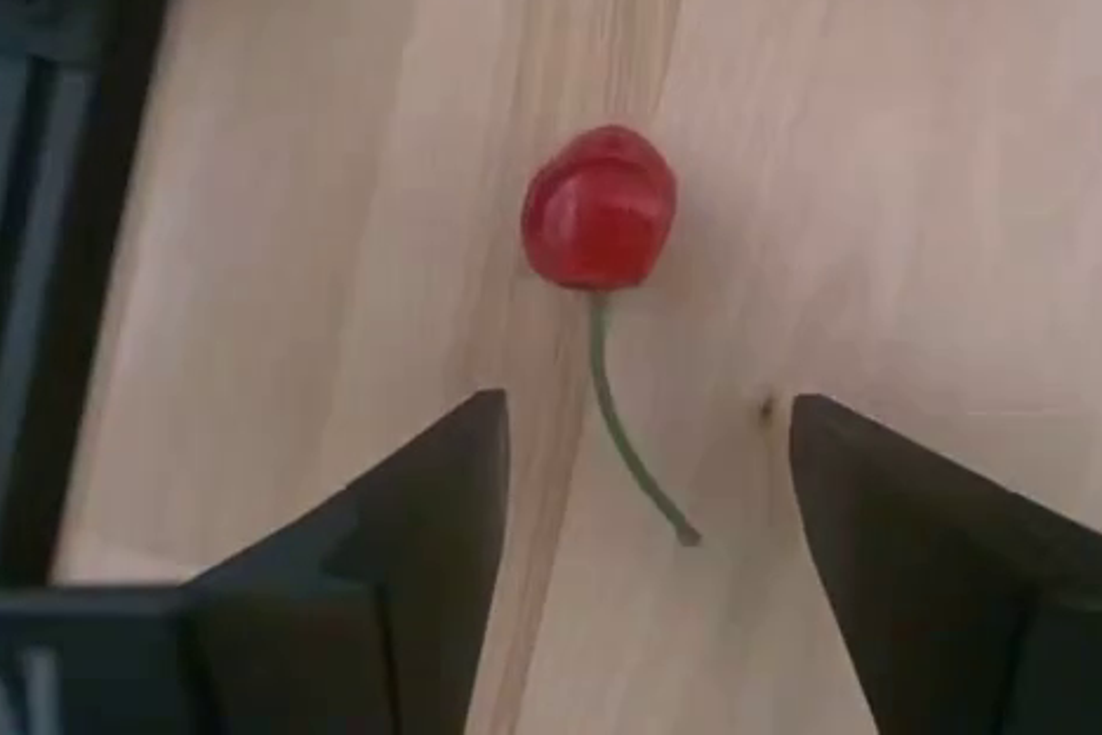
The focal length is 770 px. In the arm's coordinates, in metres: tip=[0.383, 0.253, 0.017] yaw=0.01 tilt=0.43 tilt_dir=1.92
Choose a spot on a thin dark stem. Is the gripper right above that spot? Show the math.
Thin dark stem: pixel (651, 488)
Where the gripper would land: (670, 420)
Offset right in the picture ≈ -0.003 m
Offset up in the picture ≈ -0.012 m
Picture right, in the arm's axes = (cos(yaw), sin(yaw)) = (cos(0.01), sin(0.01)) = (1.000, 0.010)
Picture up, in the arm's axes = (-sin(yaw), cos(yaw)) = (-0.010, 1.000)
Move = offset right · picture right + offset up · picture up = -0.003 · (1.000, 0.010) + (-0.012) · (-0.010, 1.000) = (-0.003, -0.012) m
Target = tip + move = (0.383, 0.253) + (-0.003, -0.012) = (0.380, 0.241) m
Distance to move = √((-0.003)² + (-0.012)²) = 0.012 m
Lined up (within 0.02 m)? 0.012 < 0.02, so yes
